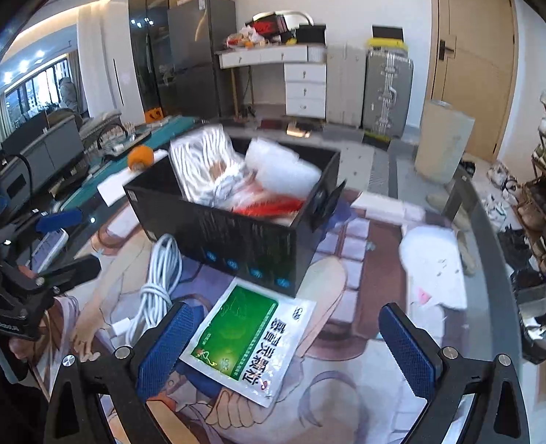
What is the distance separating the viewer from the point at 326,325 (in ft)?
0.489

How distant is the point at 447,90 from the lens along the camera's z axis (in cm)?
133.7

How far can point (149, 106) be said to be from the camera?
234.9cm

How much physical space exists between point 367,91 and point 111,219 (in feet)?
5.759

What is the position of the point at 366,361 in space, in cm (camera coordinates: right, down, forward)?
(6.3, 9.5, 12.4)

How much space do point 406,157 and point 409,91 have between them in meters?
1.386

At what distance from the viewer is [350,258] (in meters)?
0.194

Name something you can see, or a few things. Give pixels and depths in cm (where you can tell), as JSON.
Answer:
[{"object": "bagged striped cloth", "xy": [205, 164], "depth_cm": 20.5}, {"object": "black box", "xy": [239, 241], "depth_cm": 15.0}, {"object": "white foam roll", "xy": [283, 167], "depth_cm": 15.0}, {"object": "coiled white cable", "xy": [158, 281]}, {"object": "phone", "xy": [49, 246]}]

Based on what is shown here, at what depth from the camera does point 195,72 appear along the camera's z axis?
1.770 metres

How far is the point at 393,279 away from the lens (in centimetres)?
17.3

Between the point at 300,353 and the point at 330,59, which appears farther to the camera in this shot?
the point at 330,59

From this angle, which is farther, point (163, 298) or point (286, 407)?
point (163, 298)

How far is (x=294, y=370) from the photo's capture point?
0.411 ft

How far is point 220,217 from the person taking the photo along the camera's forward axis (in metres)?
0.143

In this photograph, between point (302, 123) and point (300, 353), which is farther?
point (302, 123)

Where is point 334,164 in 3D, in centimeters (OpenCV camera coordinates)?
(5.1, -4.9, 18.3)

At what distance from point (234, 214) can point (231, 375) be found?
4.09 inches

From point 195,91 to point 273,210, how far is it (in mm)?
2339
